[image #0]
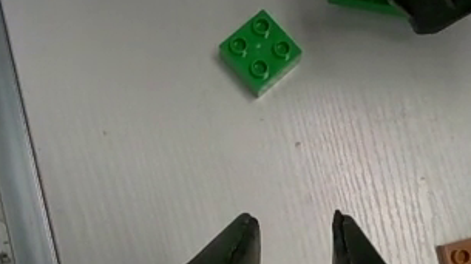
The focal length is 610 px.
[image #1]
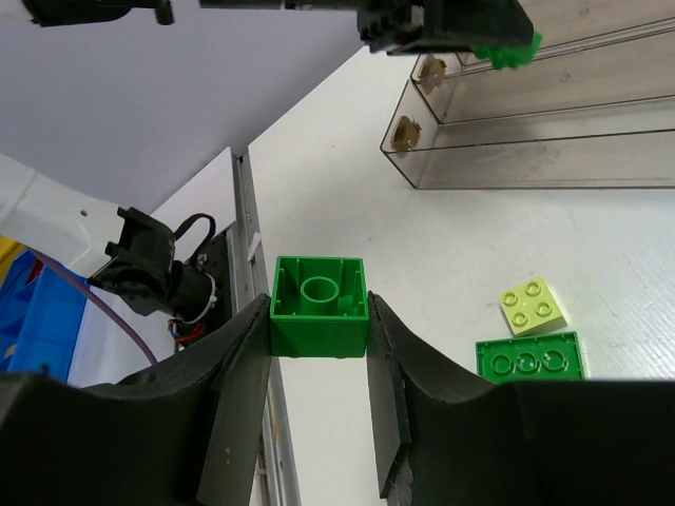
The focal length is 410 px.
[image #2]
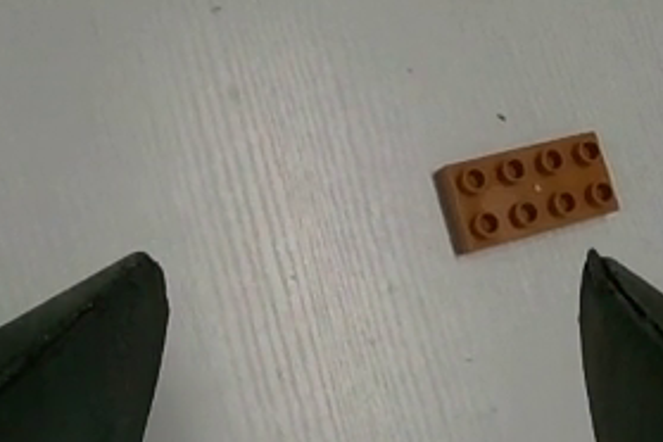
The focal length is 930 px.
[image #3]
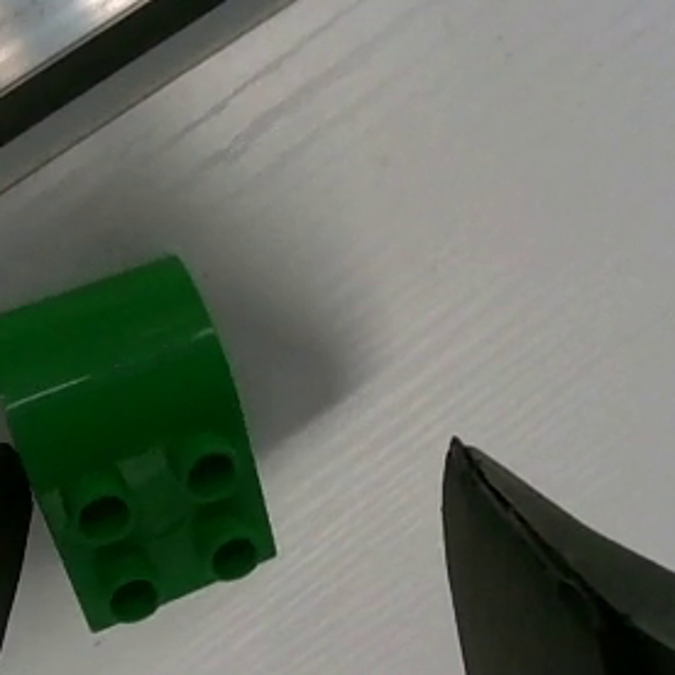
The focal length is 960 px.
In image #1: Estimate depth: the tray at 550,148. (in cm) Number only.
33.6
